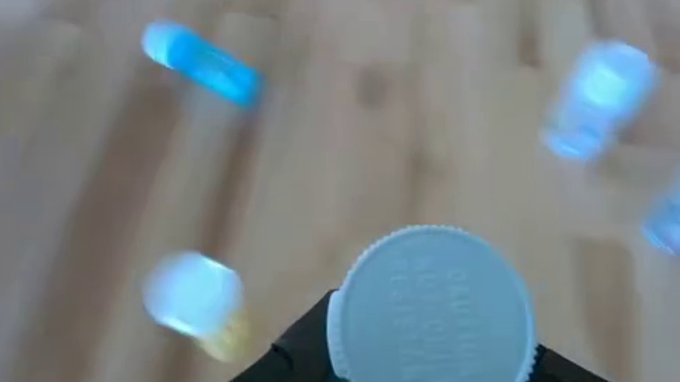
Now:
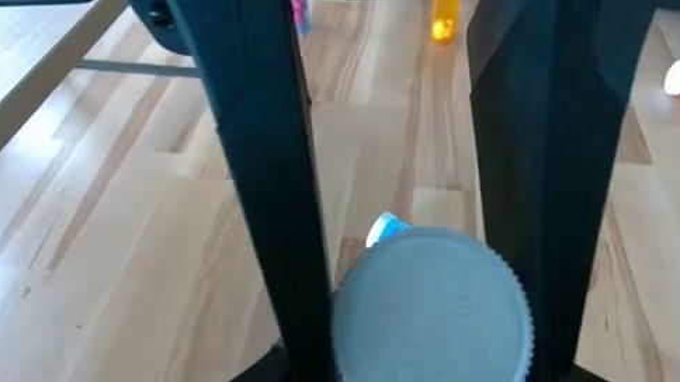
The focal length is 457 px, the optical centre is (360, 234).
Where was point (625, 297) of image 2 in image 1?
[407, 114]
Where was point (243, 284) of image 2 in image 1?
[24, 91]
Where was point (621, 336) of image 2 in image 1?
[391, 145]
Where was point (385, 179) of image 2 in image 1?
[197, 2]
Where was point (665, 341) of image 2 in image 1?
[431, 151]
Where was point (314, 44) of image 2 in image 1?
out of view
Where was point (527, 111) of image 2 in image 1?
moved
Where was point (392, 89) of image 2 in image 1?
out of view
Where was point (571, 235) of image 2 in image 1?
moved
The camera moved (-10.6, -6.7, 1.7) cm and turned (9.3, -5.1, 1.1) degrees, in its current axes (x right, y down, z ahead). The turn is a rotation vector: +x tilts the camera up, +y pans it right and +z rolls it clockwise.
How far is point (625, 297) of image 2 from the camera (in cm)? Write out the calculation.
In image 1: (407, 114)
Lens distortion: small
Without the rotation = (407, 114) rotated by (-9.3, 5.1, -1.1) degrees = (445, 188)
Shift in x = 445 - 625 = -180 px
Pixels from centre = 445 - 360 = 85 px
Depth = (focal length * move right - pixels from centre * move ahead) / shift = (457 * (-10.6) - 85 * 1.7) / (-180) = (-4844.2 - 144.5) / (-180) = -4988.7 / (-180) = 27.7 cm
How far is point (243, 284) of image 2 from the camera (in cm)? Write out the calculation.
In image 1: (24, 91)
Lens distortion: small
Without the rotation = (24, 91) rotated by (-9.3, 5.1, -1.1) degrees = (91, 180)
Shift in x = 91 - 243 = -152 px
Pixels from centre = 91 - 360 = -269 px
Depth = (focal length * move right - pixels from centre * move ahead) / shift = (457 * (-10.6) - (-269) * 1.7) / (-152) = (-4844.2 - (-457.3)) / (-152) = -4386.9 / (-152) = 28.9 cm
